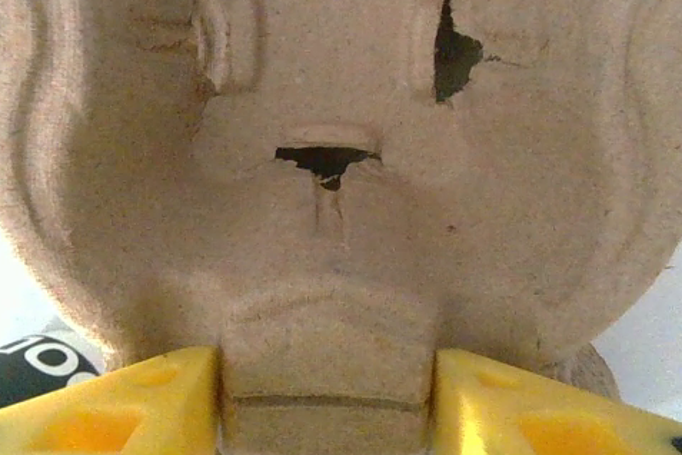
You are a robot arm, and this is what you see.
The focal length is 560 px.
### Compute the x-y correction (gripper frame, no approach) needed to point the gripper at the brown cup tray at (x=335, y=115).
right 0.1in / up 1.3in

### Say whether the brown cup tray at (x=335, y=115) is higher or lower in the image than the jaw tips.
higher

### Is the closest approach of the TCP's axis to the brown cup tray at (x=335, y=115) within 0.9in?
no

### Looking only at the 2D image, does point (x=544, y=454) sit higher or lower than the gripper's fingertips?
lower

